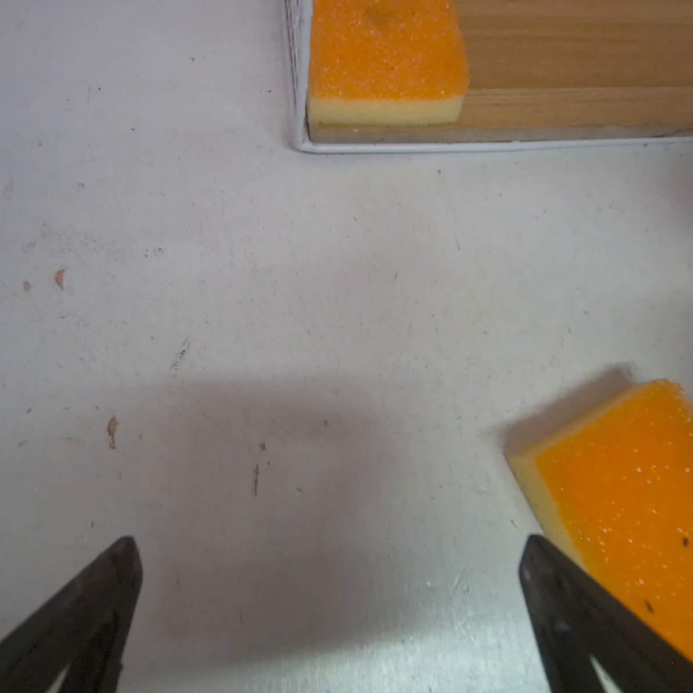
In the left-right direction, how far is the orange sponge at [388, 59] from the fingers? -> Right 2.8 centimeters
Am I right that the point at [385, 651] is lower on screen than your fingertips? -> Yes
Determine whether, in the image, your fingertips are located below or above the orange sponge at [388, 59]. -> Below
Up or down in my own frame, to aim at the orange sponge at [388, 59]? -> Up
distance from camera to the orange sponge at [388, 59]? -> 16.2 centimeters
